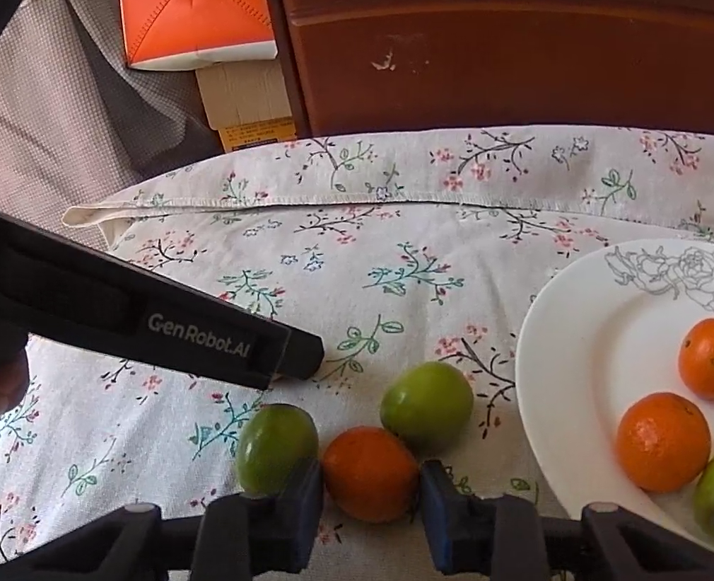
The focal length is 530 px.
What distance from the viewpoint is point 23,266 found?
0.304 feet

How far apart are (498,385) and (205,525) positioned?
0.460 feet

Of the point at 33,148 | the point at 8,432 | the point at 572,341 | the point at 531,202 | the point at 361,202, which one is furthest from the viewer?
the point at 33,148

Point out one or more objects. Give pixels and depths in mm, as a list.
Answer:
- white plate (560,325): 197 mm

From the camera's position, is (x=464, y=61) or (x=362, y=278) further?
(x=464, y=61)

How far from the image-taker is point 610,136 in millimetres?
278

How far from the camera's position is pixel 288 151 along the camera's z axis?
0.342 metres

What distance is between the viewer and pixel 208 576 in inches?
2.52

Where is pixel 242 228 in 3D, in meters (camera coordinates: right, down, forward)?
(-0.073, -0.040, 0.329)

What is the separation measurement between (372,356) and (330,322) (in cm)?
3.1

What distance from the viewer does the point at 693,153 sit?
0.265 metres

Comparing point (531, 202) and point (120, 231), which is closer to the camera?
point (531, 202)

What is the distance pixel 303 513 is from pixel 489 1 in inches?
11.47

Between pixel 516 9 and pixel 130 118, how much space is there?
1.260 feet

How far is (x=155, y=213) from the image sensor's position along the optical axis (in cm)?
36.3

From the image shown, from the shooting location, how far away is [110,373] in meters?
0.241

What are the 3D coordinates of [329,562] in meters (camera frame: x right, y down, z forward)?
(-0.009, 0.085, 0.150)

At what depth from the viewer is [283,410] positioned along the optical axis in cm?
17.4
